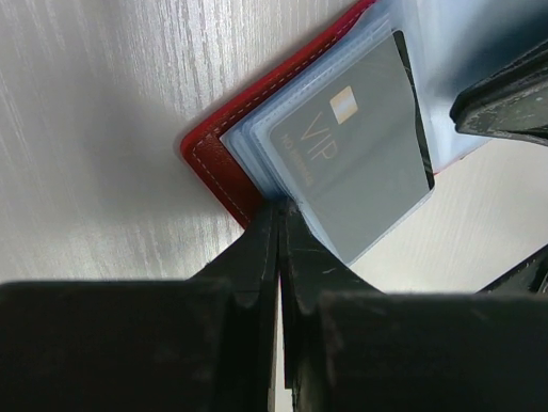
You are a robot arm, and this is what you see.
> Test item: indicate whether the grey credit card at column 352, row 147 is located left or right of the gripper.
Pretty sure it's right.
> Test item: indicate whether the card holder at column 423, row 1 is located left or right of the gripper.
Pretty sure it's right.
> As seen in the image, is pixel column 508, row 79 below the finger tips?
No.
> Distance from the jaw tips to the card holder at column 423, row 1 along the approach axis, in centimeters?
Roughly 4.3 centimeters ahead of the tips.
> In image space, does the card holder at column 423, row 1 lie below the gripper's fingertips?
No.
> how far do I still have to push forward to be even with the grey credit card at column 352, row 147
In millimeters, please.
Estimated 14 millimeters.
